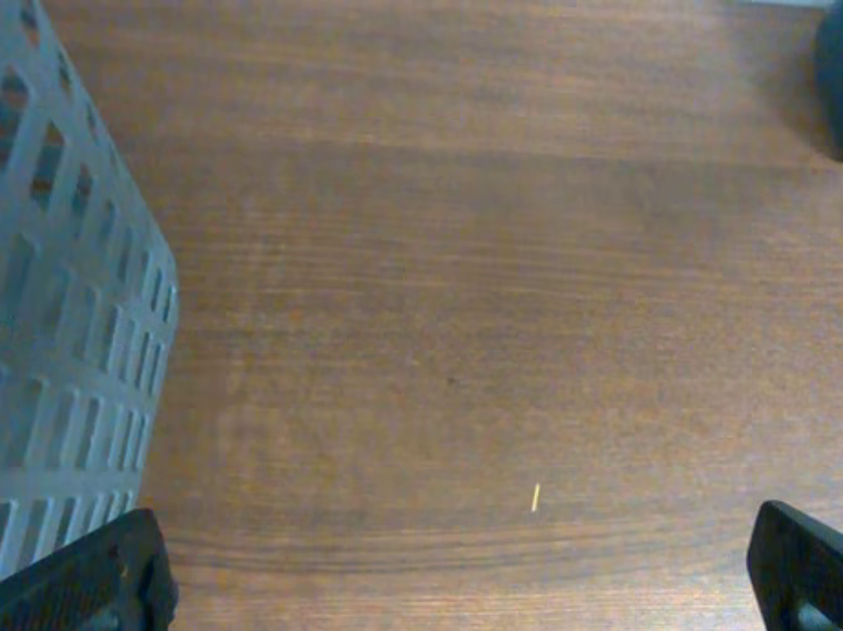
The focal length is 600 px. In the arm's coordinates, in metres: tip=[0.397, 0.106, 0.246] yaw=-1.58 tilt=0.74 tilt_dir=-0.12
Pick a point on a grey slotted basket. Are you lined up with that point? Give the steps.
Grey slotted basket: pixel (28, 310)
Going straight down, the gripper lands at: (416, 511)
Gap right in the picture ~ -0.132 m
Gap up in the picture ~ 0.063 m
Picture right, in the arm's axes = (cos(yaw), sin(yaw)) = (cos(-1.58), sin(-1.58)) = (-0.009, -1.000)
Picture up, in the arm's axes = (-sin(yaw), cos(yaw)) = (1.000, -0.009)
Move = gap right * picture right + gap up * picture up = -0.132 * (-0.009, -1.000) + 0.063 * (1.000, -0.009) = (0.064, 0.131) m
Target = tip + move = (0.397, 0.106) + (0.064, 0.131) = (0.461, 0.237) m
Distance to move = sqrt(0.064**2 + 0.131**2) = 0.146 m
Lined up (within 0.02 m)? 0.146 >= 0.02, so no
